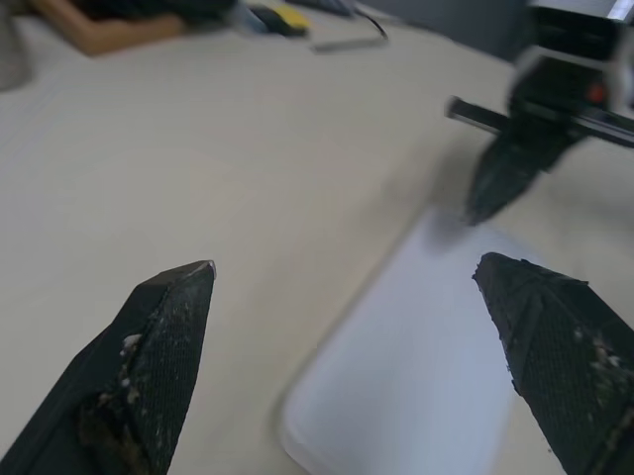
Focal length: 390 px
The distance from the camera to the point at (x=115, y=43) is 16.4 in.
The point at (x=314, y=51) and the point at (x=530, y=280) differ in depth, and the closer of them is the point at (x=530, y=280).
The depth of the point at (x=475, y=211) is 9.8 in.
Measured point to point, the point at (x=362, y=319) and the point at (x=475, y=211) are 4.0 in apart.
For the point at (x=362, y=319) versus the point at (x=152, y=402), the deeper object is the point at (x=362, y=319).
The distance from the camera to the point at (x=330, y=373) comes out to 7.7 in.
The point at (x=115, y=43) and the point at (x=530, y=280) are 18.9 in apart.
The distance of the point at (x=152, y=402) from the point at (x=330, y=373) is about 5.6 in.
